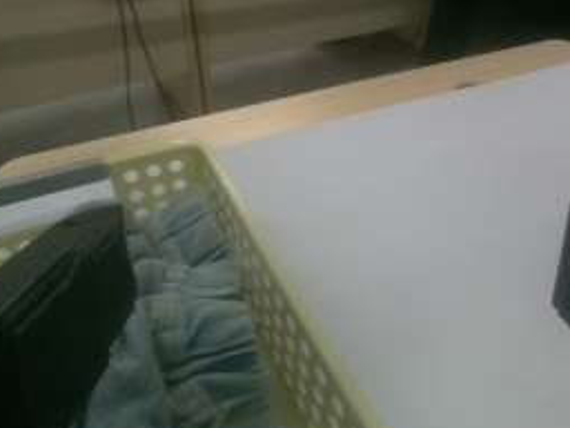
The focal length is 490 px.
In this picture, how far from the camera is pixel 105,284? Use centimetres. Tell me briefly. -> Roughly 8.3 centimeters from the viewpoint.
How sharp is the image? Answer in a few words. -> Soft and slightly blurry.
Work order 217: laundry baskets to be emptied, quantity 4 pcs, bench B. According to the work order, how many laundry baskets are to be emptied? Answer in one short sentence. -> The work order lists 4 pcs to be emptied.
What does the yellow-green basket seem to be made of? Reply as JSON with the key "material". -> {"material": "plastic"}
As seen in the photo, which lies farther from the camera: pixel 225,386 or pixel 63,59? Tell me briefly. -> Pixel 63,59 sits farther back.
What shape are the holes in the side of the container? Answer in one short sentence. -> The holes are round.
